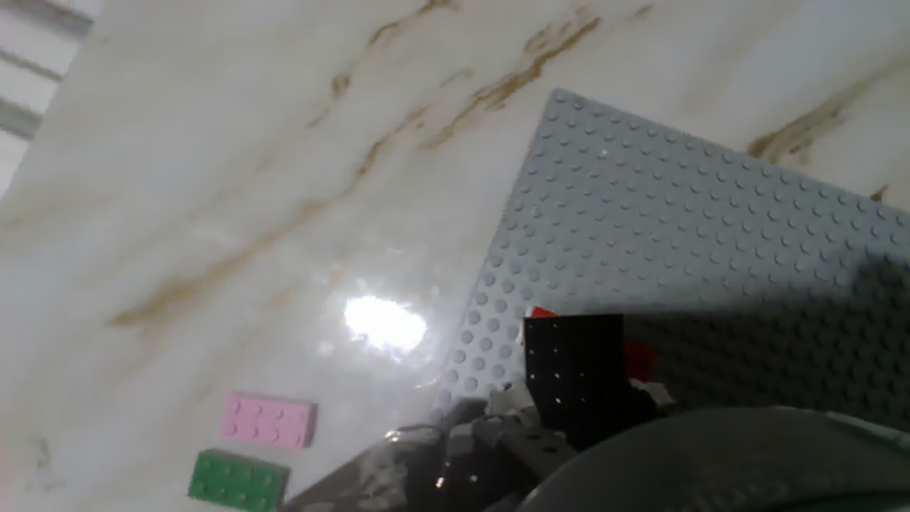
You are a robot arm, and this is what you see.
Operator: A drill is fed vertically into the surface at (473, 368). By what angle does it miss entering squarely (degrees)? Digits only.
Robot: 1
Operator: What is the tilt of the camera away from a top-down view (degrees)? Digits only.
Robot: 8
